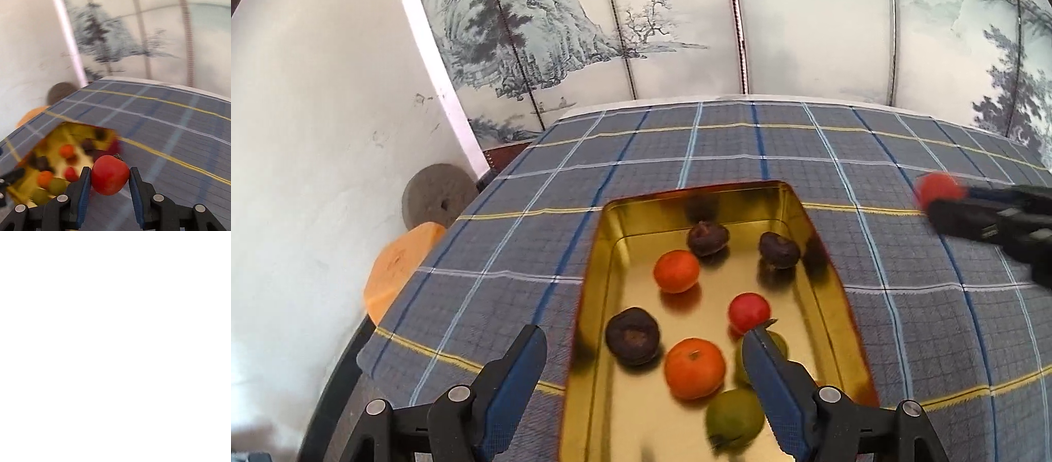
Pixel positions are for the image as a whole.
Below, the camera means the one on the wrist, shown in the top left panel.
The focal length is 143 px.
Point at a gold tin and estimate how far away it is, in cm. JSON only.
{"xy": [73, 137], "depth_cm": 39.7}
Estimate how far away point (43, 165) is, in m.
0.300
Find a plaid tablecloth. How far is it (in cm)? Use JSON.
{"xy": [203, 162], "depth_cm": 24.2}
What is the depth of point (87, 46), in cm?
146.1
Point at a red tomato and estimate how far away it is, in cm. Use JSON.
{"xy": [110, 174], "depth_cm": 10.4}
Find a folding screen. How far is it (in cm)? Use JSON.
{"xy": [134, 35], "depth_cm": 101.7}
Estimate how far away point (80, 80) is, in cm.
192.7
